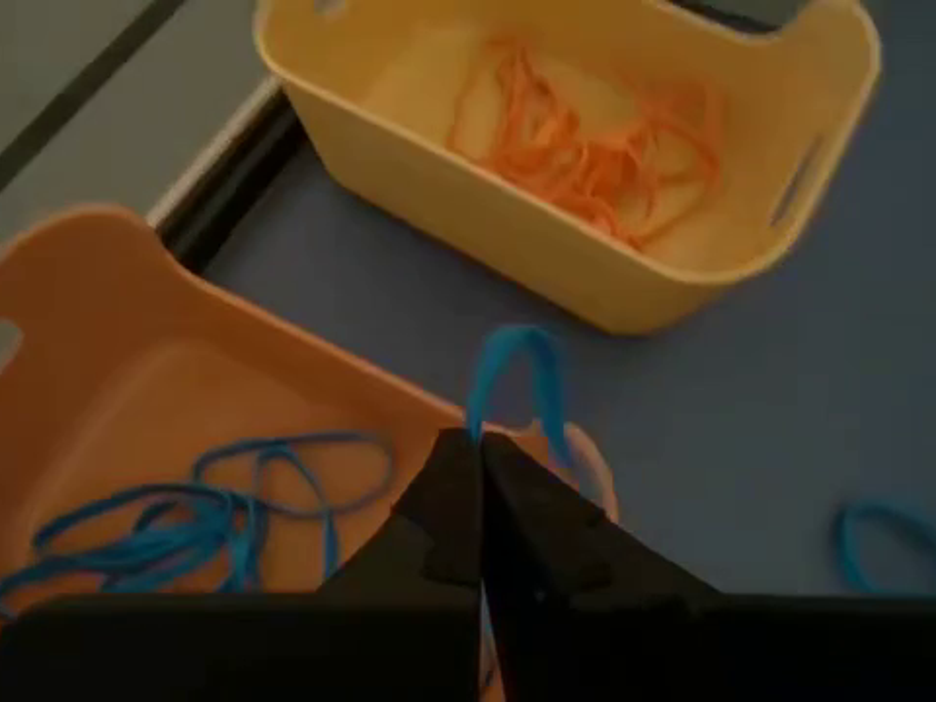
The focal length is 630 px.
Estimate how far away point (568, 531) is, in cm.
7.1
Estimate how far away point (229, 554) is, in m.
0.23
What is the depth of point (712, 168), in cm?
28.5
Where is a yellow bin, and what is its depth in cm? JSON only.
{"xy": [369, 57], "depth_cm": 29.7}
